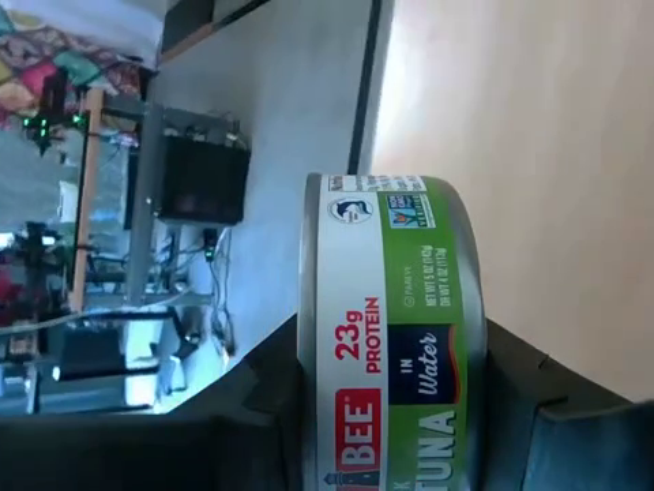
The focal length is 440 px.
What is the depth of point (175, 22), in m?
4.221
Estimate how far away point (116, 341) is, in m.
3.492
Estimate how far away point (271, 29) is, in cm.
259.9
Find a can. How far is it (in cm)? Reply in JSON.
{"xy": [391, 333], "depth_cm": 7.4}
